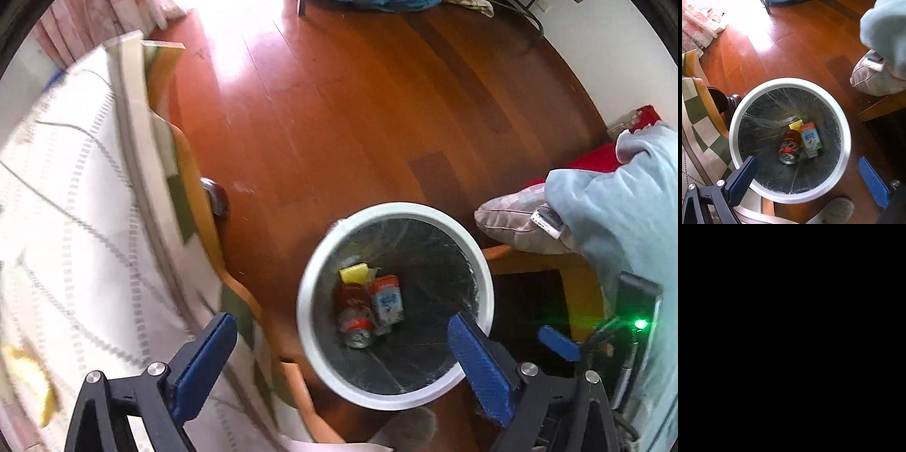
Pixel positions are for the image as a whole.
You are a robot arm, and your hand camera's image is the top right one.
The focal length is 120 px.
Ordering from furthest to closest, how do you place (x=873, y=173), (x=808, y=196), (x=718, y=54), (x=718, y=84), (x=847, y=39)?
(x=718, y=54)
(x=718, y=84)
(x=847, y=39)
(x=808, y=196)
(x=873, y=173)

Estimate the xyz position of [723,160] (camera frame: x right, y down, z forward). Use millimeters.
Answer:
(-199, 127, 271)

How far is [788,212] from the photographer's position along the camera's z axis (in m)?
0.431

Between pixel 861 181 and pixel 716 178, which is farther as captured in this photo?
pixel 861 181

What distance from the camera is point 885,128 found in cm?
40.1

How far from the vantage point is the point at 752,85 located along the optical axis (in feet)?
1.924

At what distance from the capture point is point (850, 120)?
44.7 centimetres

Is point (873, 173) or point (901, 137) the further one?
point (901, 137)

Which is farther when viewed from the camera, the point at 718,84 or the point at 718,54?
the point at 718,54

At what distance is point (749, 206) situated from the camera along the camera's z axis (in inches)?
9.58

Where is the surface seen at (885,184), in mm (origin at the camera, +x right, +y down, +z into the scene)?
(60, 48, 52)

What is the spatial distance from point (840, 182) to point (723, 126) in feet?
1.648

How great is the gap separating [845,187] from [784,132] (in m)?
0.348

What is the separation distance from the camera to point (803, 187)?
222 millimetres

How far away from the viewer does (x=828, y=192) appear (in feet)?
1.353

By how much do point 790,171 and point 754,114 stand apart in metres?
0.186

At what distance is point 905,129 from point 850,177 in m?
0.346

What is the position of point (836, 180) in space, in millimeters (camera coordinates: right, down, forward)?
(73, 120, 176)

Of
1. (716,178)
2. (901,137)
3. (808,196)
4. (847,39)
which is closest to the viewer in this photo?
(808,196)

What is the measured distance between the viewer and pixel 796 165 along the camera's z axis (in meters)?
0.356

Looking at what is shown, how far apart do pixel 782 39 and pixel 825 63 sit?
0.306 meters

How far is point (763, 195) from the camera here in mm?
203

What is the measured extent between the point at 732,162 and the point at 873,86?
1.302 feet
